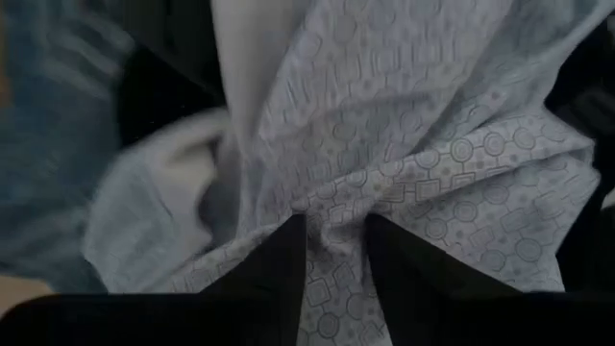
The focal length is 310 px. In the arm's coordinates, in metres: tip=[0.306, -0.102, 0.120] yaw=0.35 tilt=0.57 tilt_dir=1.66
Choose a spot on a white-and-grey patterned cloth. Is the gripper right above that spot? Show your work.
White-and-grey patterned cloth: at (396, 125)
Going straight down, the gripper lands at: (338, 230)
Gap right in the picture ≈ 0.012 m
Gap up in the picture ≈ 0.030 m
Picture right, in the arm's axes = (cos(yaw), sin(yaw)) = (cos(0.35), sin(0.35)) = (0.939, 0.343)
Picture up, in the arm's axes = (-sin(yaw), cos(yaw)) = (-0.343, 0.939)
Move = gap right × picture right + gap up × picture up = 0.012 × (0.939, 0.343) + 0.030 × (-0.343, 0.939) = (0.001, 0.032) m
New position = tip + move = (0.306, -0.102) + (0.001, 0.032) = (0.307, -0.070) m
Length of the move = √(0.001² + 0.032²) = 0.032 m
Lined up (within 0.02 m)? 0.032 ≥ 0.02, so no
